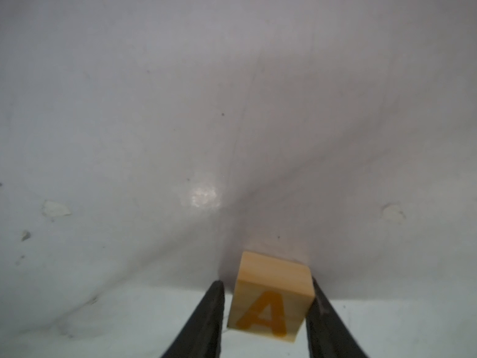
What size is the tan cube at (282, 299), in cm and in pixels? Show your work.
Physical size ≈ 3.0 cm
Edges: (235, 288), (310, 306)
Apparent size = √((310 − 235)² + (306 − 288)²) = 77 px
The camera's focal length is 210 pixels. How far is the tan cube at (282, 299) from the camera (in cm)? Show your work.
Depth = focal length × physical size ÷ apparent size = 210 × 3.0 ÷ 77 = 8.2 cm
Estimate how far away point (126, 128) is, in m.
0.07
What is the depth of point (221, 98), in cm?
6.7
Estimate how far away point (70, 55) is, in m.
0.07
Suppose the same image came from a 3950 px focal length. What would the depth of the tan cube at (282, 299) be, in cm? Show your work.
Depth = focal length × physical size ÷ apparent size = 3950 × 3.0 ÷ 77 = 153.9 cm
